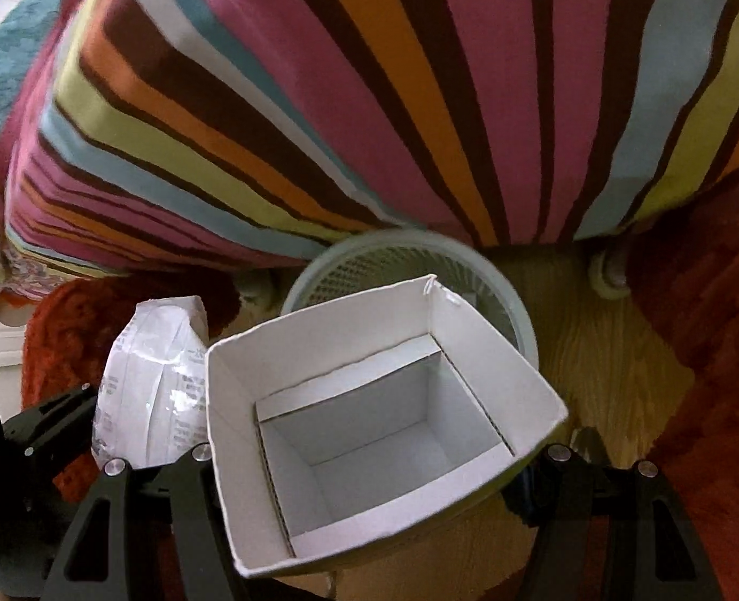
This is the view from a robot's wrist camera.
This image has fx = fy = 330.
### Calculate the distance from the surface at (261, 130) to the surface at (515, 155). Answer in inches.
4.7 in

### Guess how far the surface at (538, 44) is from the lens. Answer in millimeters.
71 mm

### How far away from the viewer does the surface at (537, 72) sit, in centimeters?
8.4 cm

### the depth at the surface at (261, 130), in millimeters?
125 mm

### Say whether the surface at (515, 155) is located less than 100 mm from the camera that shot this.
no

